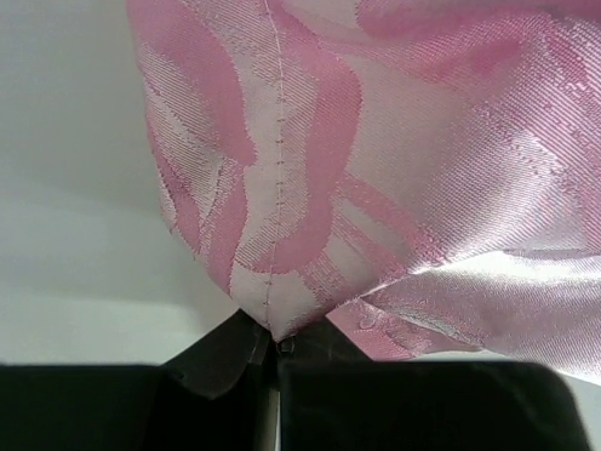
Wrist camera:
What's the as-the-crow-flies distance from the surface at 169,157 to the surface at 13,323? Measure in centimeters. Straight line: 13.4 cm.
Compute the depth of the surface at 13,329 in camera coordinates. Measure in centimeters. Somewhere near 21.9 cm.
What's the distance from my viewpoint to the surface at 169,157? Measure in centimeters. Its depth is about 14.4 cm.
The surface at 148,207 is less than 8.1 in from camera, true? Yes.
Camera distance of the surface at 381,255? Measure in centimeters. That's 13.3 cm.
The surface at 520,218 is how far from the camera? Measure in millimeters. The camera is 129 mm from the surface at 520,218.
